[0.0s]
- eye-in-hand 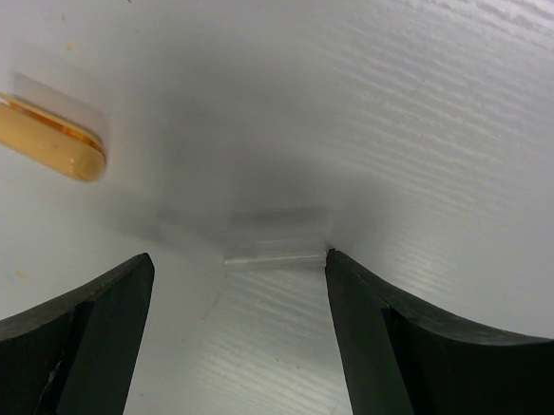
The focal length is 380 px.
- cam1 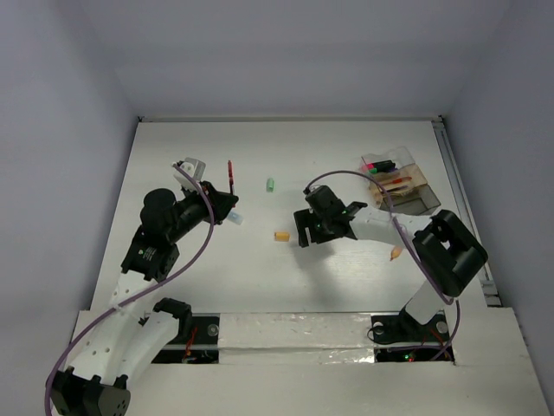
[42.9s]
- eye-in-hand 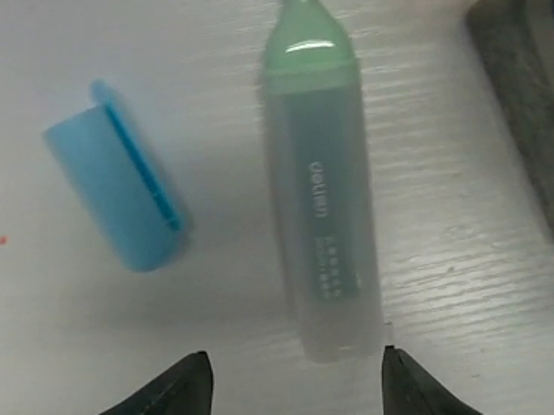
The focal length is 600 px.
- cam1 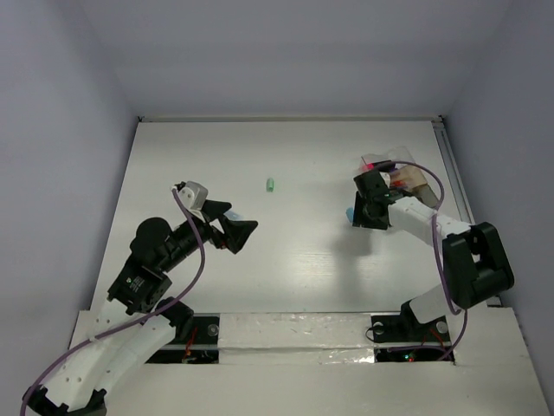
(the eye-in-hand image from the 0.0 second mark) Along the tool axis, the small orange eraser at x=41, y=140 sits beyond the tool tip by 0.027 meters.
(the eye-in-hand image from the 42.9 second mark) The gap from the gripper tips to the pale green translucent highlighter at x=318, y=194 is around 0.046 meters.
